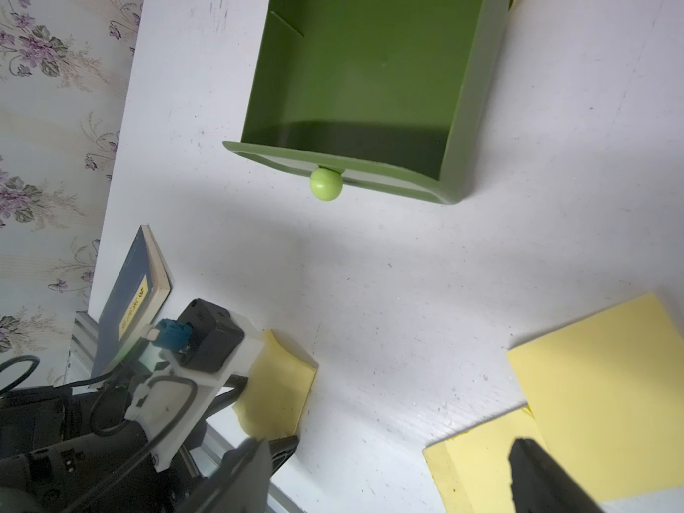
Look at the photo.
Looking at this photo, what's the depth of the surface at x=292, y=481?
28.4 centimetres
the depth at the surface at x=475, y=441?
18.9 centimetres
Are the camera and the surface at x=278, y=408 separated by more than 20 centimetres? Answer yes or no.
yes
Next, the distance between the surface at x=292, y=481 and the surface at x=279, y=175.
26.2 centimetres
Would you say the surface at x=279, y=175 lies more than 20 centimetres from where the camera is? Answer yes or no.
yes
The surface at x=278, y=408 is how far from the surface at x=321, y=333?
8.3 centimetres
